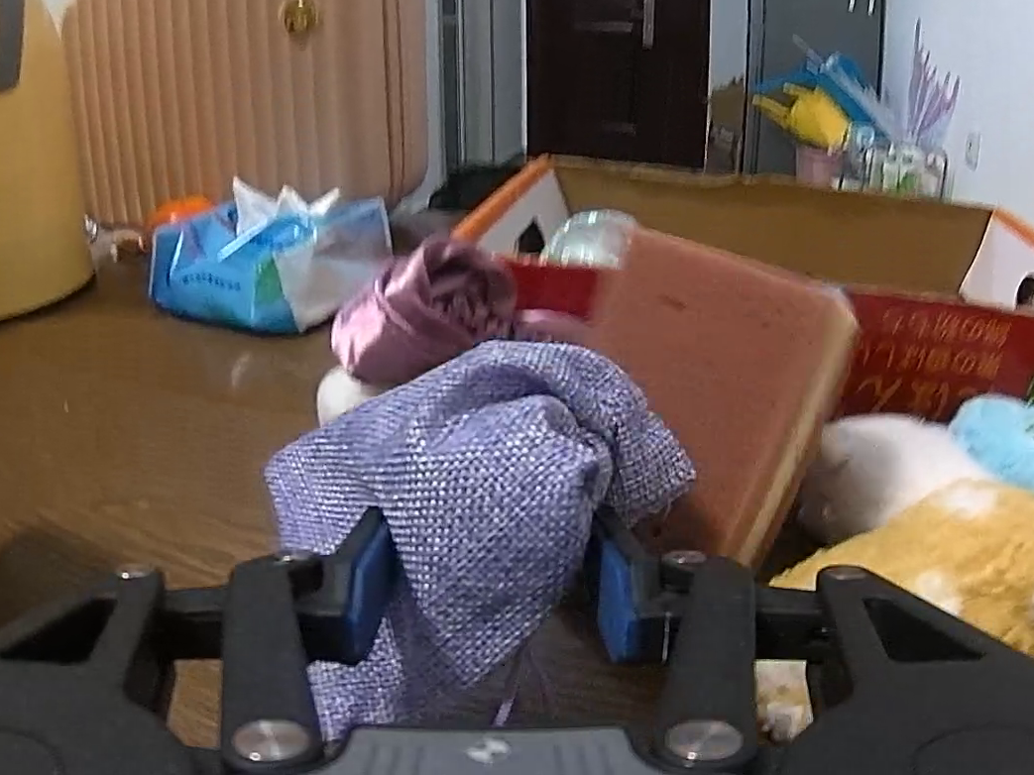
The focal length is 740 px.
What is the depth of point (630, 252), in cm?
22.4
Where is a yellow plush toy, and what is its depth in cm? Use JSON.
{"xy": [981, 550], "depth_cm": 14.6}
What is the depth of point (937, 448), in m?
0.200
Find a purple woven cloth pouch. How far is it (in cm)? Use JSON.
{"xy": [491, 460], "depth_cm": 12.5}
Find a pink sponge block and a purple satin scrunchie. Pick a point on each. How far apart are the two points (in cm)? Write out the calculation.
Pink sponge block: at (739, 353), depth ≈ 18.5 cm
Purple satin scrunchie: at (441, 299), depth ≈ 25.2 cm
Offset in the image plane ≈ 8.3 cm
Depth offset = 25.2 - 18.5 = 6.7 cm
Total distance = sqrt(offset in the image plane^2 + depth offset^2) = sqrt(8.3^2 + 6.7^2) = 10.7 cm
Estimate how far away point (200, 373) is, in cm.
36.8
